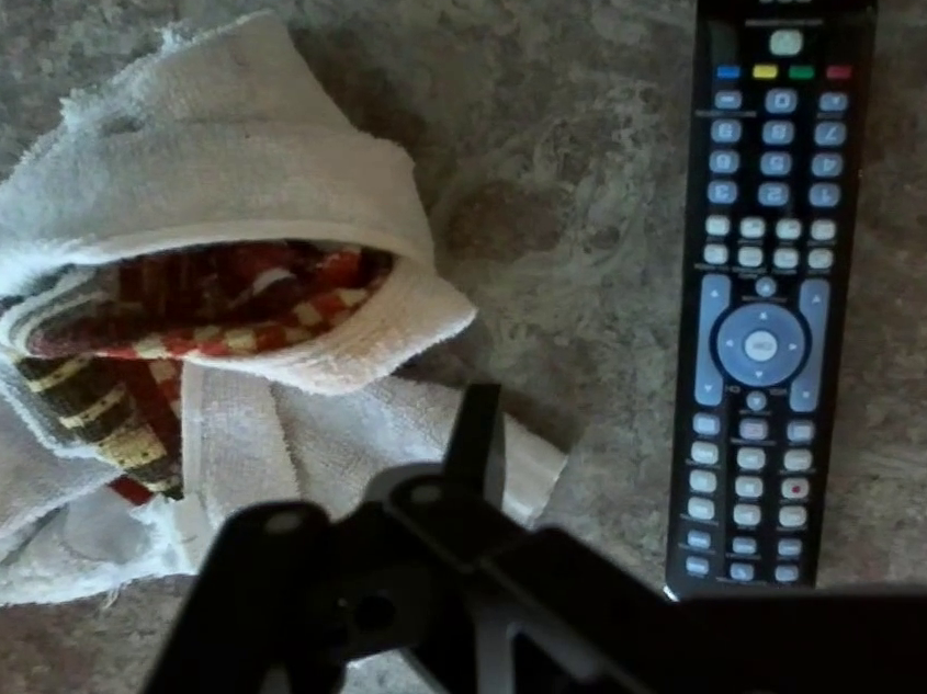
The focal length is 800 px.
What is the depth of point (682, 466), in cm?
23.3
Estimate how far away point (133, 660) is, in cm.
33.0
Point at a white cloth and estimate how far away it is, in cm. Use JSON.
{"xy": [240, 168], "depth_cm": 19.9}
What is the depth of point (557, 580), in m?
0.09
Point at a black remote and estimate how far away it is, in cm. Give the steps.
Location: (770, 222)
Edges: (682, 259), (851, 270)
Span in pixels = sqrt((851 - 682)**2 + (270 - 259)**2) = 169 px
True span ~ 4.5 cm
Distance from the camera = focal length * true span / span in pixels = 800 * 4.5 / 169 = 21.3 cm
